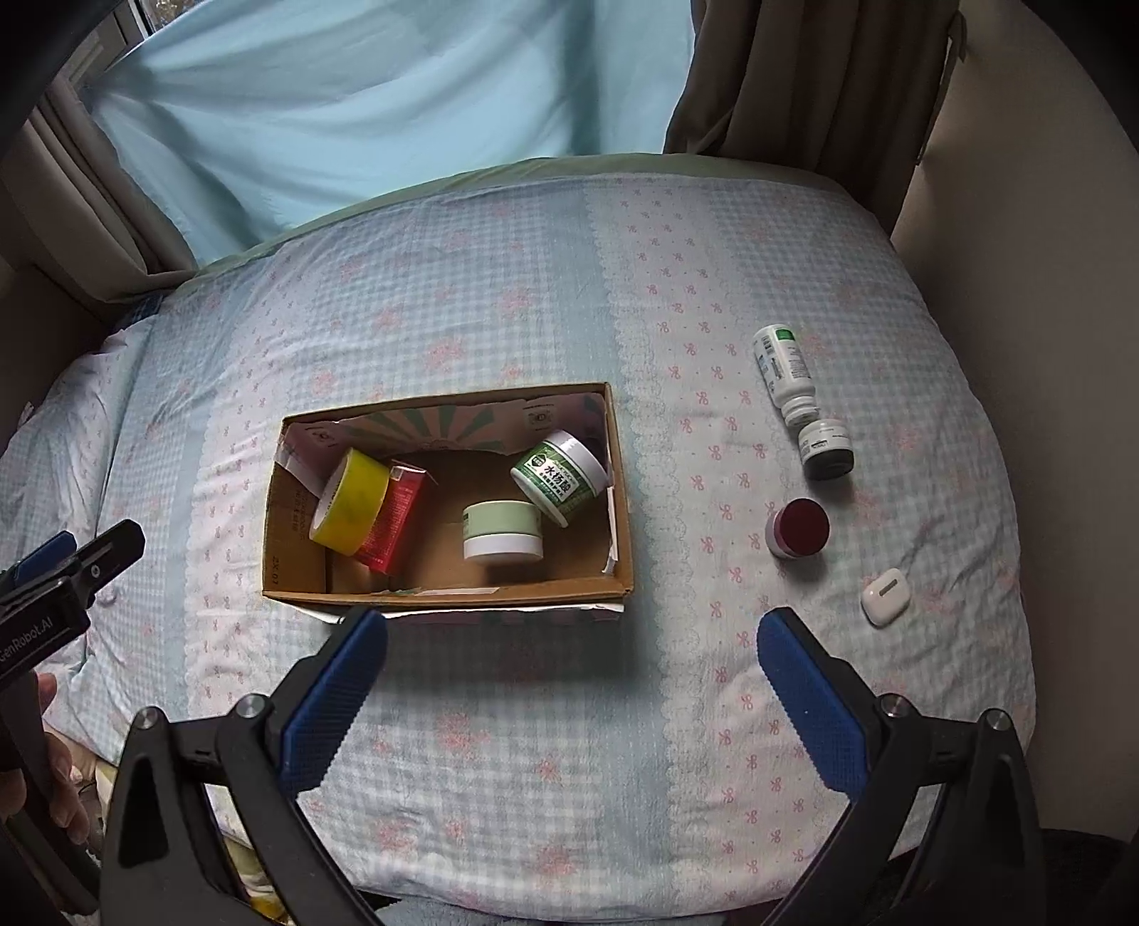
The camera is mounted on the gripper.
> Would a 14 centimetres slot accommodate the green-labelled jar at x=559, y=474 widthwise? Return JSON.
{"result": true}
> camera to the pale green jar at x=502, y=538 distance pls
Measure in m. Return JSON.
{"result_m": 0.339}
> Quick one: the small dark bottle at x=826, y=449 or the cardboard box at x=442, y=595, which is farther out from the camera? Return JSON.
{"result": "small dark bottle"}
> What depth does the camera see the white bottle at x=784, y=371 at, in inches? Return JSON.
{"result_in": 15.3}
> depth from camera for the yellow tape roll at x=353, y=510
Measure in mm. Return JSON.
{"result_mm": 339}
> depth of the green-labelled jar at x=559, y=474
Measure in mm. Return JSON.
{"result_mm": 347}
